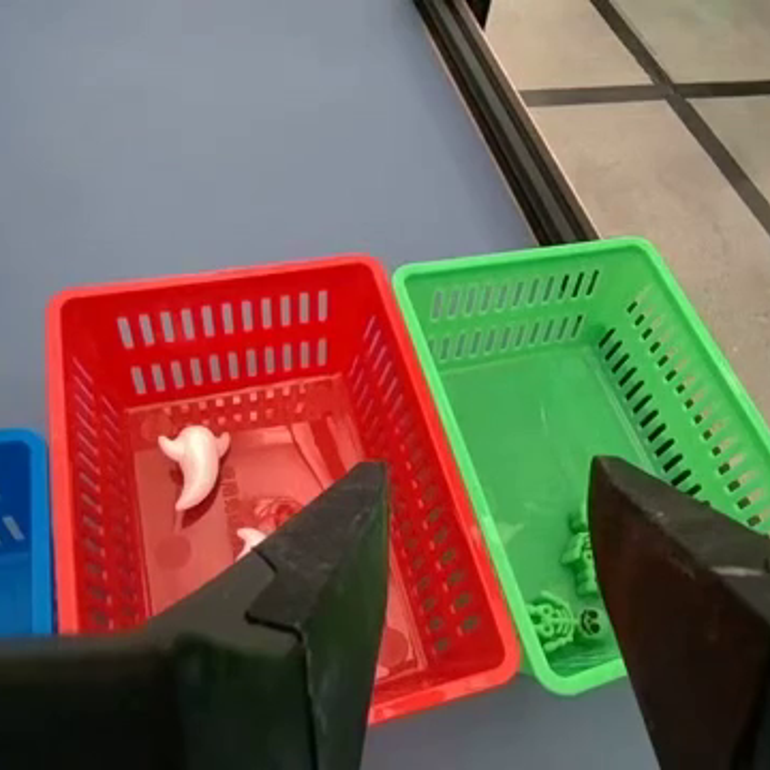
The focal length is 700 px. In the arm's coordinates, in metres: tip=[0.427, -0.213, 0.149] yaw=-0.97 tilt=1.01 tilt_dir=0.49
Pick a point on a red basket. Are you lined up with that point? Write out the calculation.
Red basket: pixel (253, 458)
Spot straight below the gripper: (373, 709)
Error right in the picture ≈ -0.049 m
Error up in the picture ≈ 0.087 m
Picture right, in the arm's axes = (cos(yaw), sin(yaw)) = (cos(-0.97), sin(-0.97)) = (0.565, -0.825)
Picture up, in the arm's axes = (-sin(yaw), cos(yaw)) = (0.825, 0.565)
Move = error right × picture right + error up × picture up = -0.049 × (0.565, -0.825) + 0.087 × (0.825, 0.565) = (0.044, 0.090) m
Target = tip + move = (0.427, -0.213) + (0.044, 0.090) = (0.471, -0.123) m
Length of the move = √(0.044² + 0.090²) = 0.100 m
Lined up (within 0.02 m)? 0.100 ≥ 0.02, so no
